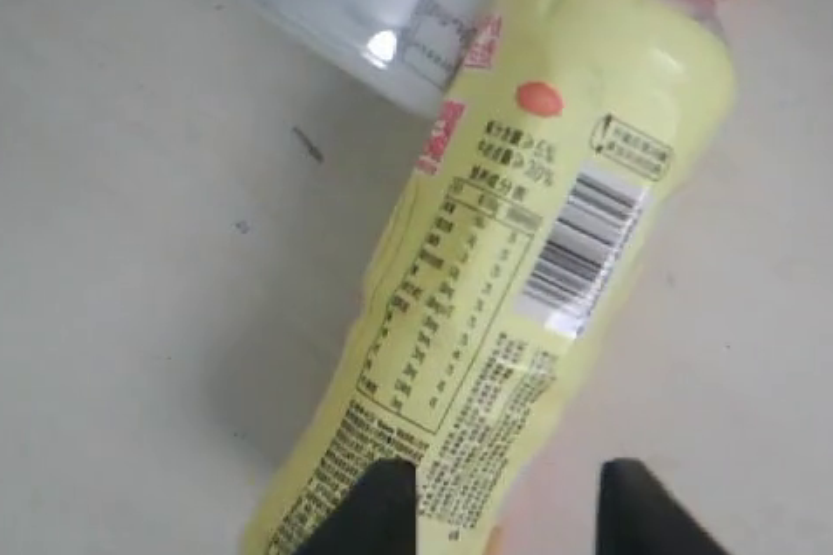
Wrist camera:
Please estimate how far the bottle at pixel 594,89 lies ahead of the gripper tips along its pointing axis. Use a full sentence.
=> In the pointing direction, the distance still to close between the jaws and the bottle at pixel 594,89 is 8.9 cm.
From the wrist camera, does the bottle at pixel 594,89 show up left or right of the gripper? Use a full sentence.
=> Relative to the gripper, the bottle at pixel 594,89 is on the right.
